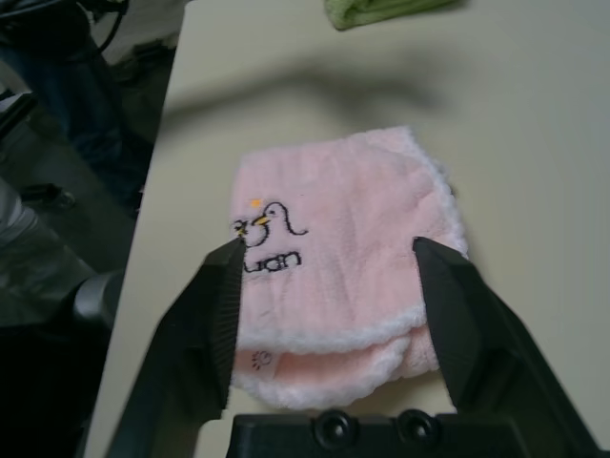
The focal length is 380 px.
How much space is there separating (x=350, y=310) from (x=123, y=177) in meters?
1.288

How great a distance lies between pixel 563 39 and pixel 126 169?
127.1 cm

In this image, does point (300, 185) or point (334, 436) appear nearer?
point (334, 436)

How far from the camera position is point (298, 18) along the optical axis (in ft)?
1.542

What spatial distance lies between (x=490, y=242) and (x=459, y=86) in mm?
162

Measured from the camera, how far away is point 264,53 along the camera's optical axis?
43.0cm

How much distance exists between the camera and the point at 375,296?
0.650 feet

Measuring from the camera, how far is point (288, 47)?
16.81 inches

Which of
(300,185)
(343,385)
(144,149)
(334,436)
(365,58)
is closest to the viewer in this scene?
(334,436)

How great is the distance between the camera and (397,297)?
0.638 feet

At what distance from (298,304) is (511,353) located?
13.3 cm

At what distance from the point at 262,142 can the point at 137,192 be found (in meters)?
1.165

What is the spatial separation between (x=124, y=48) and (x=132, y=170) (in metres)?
0.942

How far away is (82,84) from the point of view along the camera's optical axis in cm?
106.9

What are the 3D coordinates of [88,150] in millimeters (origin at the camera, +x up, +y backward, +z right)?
(252, -1196, -679)

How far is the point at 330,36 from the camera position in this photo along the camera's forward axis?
42.2 cm

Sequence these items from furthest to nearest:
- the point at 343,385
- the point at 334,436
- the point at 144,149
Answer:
1. the point at 144,149
2. the point at 343,385
3. the point at 334,436

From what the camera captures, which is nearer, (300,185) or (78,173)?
(300,185)

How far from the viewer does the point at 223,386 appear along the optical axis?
0.301ft

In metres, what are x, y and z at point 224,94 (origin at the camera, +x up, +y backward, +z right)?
(0.140, -0.392, -0.079)

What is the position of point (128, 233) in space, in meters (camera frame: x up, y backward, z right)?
(-0.017, -1.410, -0.646)

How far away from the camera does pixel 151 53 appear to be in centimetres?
185.3

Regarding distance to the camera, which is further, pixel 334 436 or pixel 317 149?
pixel 317 149
